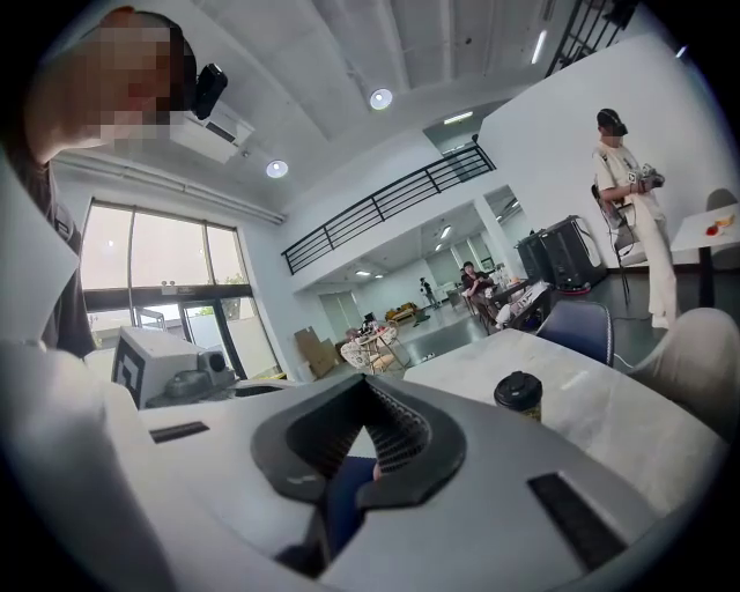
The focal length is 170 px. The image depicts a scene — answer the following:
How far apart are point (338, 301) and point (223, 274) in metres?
4.418

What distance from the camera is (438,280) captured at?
21.478 ft

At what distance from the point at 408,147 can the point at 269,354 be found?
639.8 centimetres

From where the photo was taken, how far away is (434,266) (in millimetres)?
6571

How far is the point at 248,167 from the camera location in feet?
11.657

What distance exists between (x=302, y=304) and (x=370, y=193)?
146.16 inches

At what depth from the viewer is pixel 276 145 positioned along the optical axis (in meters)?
3.487

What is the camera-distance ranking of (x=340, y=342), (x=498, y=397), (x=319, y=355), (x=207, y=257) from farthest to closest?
1. (x=340, y=342)
2. (x=319, y=355)
3. (x=207, y=257)
4. (x=498, y=397)

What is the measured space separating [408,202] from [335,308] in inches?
182.61

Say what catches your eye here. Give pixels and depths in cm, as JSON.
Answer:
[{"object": "black-lidded cup", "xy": [517, 394], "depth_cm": 20.7}]

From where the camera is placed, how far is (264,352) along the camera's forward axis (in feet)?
11.796

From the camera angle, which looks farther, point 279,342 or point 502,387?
point 279,342

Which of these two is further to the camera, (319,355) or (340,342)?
(340,342)

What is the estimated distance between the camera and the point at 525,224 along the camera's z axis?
5.273 metres

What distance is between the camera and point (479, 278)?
2.651 metres

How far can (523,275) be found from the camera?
3.164 meters

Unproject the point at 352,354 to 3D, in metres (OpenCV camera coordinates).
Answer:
(-0.216, 0.818, 2.200)

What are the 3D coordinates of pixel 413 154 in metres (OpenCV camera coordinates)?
(1.185, -3.645, 3.847)
